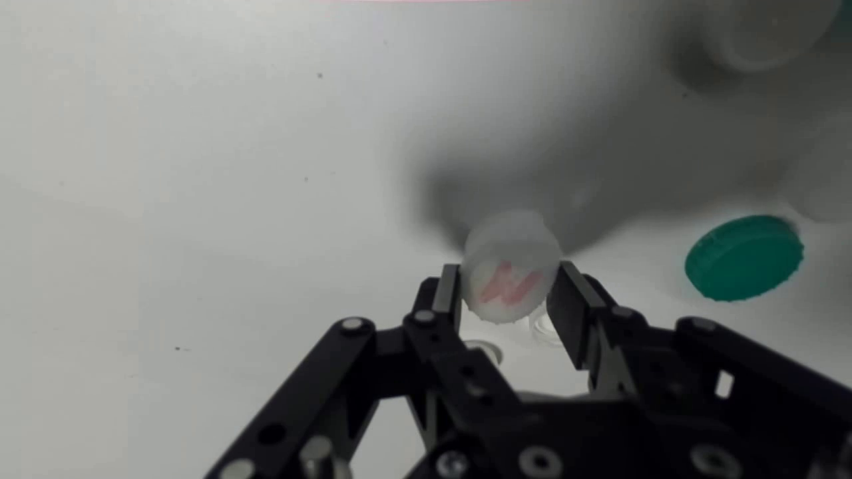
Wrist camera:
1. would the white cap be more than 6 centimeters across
no
